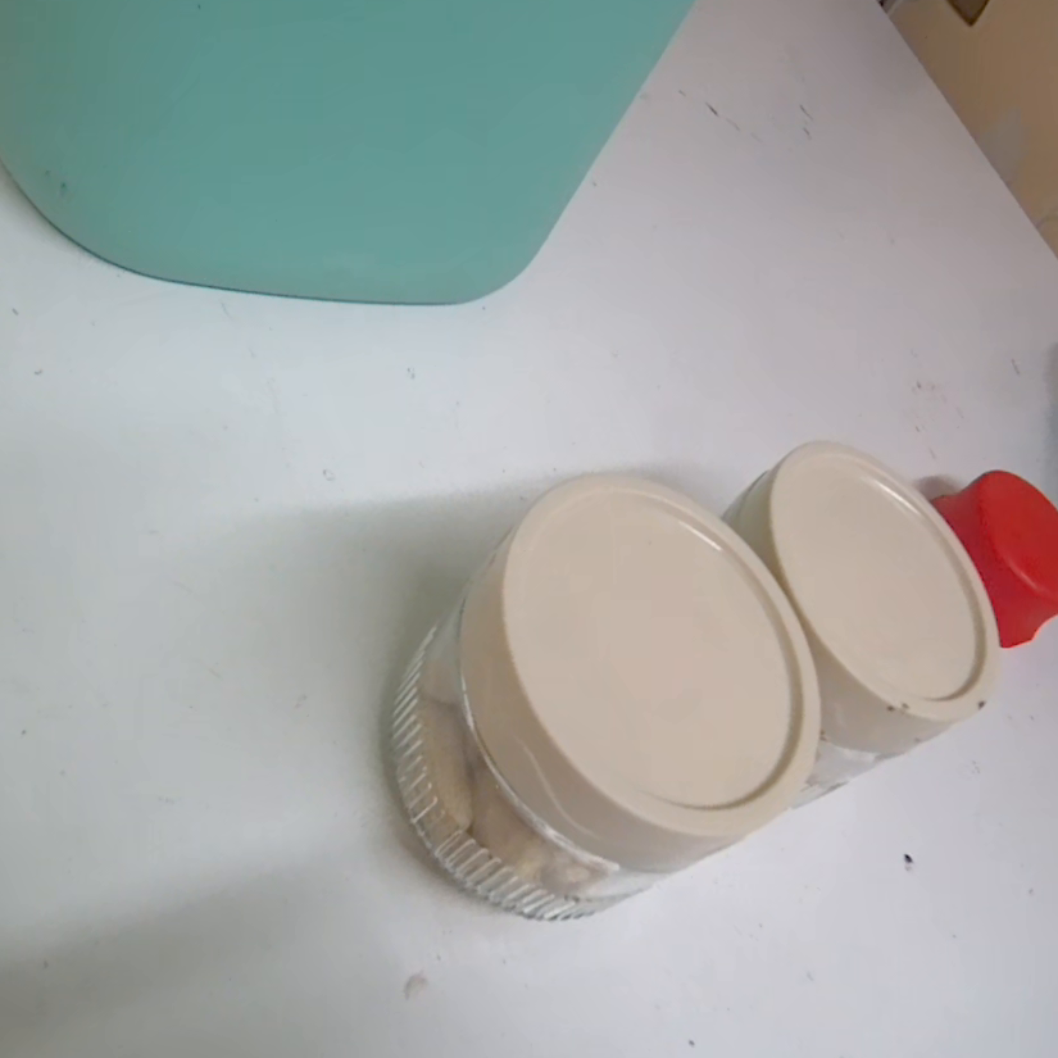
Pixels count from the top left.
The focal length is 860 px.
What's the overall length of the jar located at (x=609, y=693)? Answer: about 9.9 cm
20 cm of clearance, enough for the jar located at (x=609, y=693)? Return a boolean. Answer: true
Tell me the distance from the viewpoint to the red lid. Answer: about 35.5 cm
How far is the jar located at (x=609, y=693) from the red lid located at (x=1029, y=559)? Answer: about 27.1 cm
